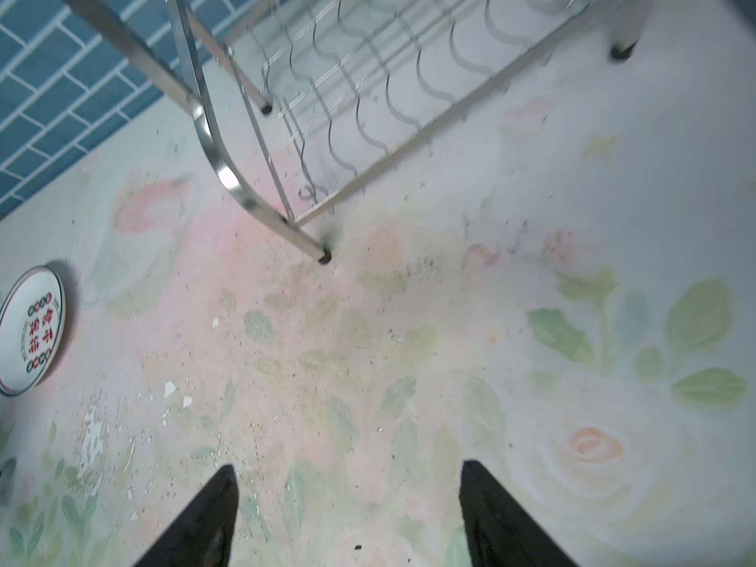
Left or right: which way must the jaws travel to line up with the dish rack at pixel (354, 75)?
Right.
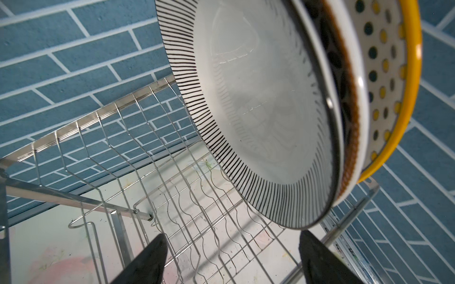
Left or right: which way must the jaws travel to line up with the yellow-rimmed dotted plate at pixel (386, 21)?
Right.
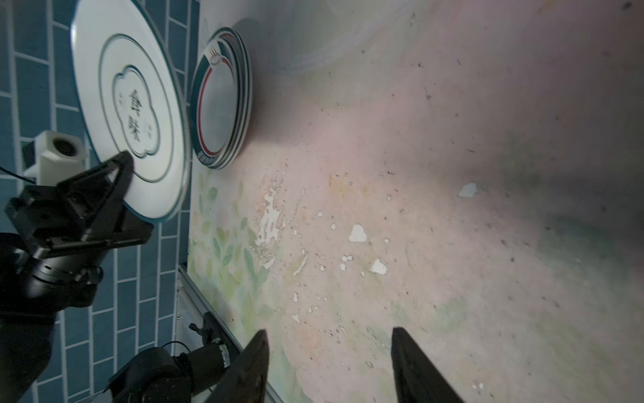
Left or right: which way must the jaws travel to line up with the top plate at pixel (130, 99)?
Left.
